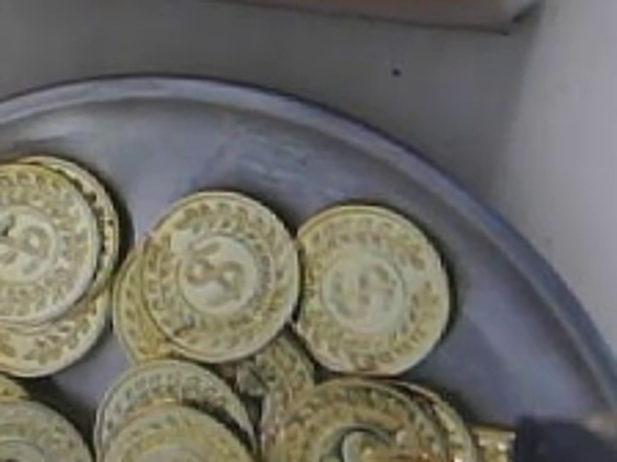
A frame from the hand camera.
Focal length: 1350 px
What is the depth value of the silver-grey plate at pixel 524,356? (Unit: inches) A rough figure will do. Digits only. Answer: 10
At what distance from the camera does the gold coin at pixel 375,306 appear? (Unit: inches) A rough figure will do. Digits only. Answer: 10
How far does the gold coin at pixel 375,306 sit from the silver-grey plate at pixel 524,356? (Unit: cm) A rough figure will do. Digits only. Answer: 3
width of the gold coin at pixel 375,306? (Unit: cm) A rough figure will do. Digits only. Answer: 3
